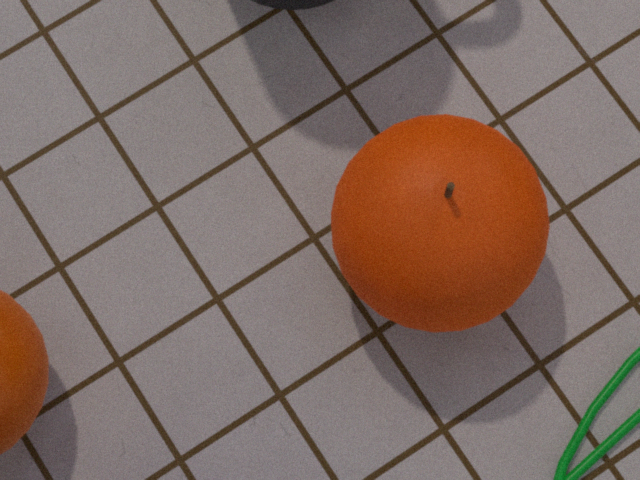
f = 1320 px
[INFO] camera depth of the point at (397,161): 436 mm
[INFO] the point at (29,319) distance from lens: 454 mm
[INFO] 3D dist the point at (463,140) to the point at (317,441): 124 mm
